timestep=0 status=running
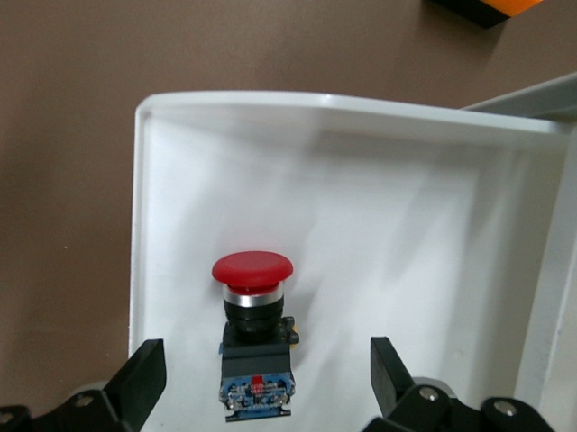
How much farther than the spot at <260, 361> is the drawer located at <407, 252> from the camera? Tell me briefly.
Estimated 3.6 cm.
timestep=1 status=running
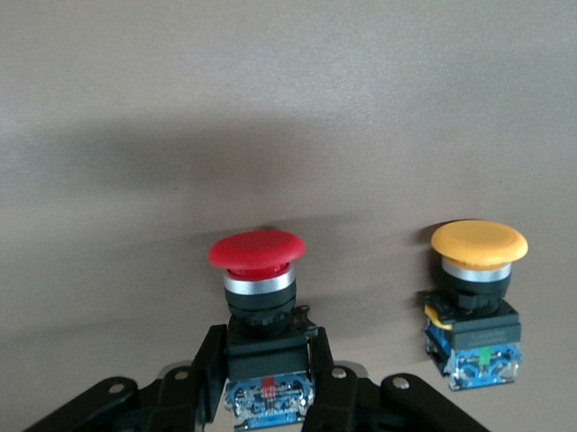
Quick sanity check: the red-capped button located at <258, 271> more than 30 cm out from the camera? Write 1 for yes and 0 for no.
0
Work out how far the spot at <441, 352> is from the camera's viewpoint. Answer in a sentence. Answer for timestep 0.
The depth is 21.2 cm.
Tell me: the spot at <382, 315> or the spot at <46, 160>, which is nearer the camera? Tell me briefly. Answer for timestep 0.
Going with the spot at <382, 315>.
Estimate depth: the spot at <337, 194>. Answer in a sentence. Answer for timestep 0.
I'd estimate 18.6 cm.
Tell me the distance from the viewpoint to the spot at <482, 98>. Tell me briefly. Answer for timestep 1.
Somewhere near 15.8 cm.
